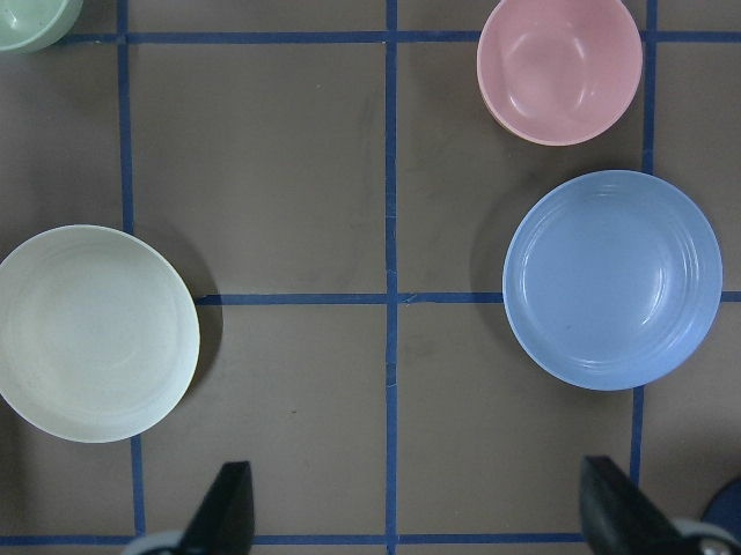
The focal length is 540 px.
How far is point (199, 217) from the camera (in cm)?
50.3
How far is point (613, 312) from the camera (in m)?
0.510
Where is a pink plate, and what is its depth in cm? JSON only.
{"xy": [559, 63], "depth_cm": 48.5}
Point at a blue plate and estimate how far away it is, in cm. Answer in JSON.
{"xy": [614, 283], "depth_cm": 50.8}
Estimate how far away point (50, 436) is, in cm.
52.1
